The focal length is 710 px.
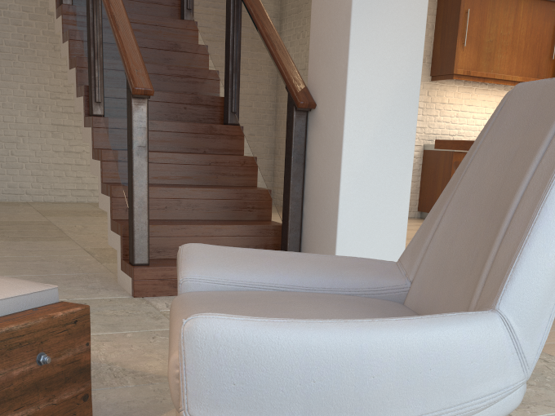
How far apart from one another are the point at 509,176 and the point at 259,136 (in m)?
3.06

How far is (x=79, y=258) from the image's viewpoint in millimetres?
4882

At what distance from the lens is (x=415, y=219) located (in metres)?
9.09

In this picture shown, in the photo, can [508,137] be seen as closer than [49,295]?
Yes

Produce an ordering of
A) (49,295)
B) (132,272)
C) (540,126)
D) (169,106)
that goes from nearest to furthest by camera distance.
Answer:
1. (540,126)
2. (49,295)
3. (132,272)
4. (169,106)

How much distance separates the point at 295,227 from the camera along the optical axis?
13.7 ft

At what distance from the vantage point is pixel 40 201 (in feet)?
28.9

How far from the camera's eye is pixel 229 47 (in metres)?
4.98

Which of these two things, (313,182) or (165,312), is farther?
(313,182)

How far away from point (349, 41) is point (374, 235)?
0.98m

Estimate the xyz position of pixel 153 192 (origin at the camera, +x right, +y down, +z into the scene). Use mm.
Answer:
(-717, -85, 4263)

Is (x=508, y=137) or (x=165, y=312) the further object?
(x=165, y=312)

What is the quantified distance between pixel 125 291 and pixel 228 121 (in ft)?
5.25

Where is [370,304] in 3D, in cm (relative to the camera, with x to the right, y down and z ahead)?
(25, 25, 187)

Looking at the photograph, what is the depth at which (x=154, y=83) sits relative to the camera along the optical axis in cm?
523

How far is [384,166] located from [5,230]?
12.0 feet

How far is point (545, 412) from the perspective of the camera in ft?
7.44

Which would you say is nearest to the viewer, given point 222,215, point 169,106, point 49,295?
point 49,295

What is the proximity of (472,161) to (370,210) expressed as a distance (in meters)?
2.02

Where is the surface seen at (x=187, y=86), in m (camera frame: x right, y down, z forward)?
(-0.63, -0.84, 5.33)

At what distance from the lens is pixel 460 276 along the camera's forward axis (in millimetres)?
1694

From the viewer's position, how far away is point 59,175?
8891mm

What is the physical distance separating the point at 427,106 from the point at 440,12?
1.05 m
